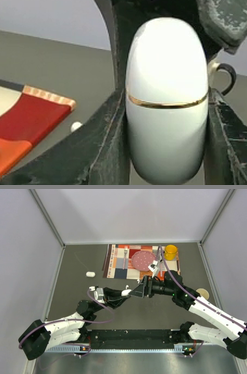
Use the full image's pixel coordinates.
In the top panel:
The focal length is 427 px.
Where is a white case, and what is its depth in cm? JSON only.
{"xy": [167, 98], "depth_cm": 10.6}
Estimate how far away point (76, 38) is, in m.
0.898
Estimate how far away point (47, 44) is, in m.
0.825
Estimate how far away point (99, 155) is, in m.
0.089
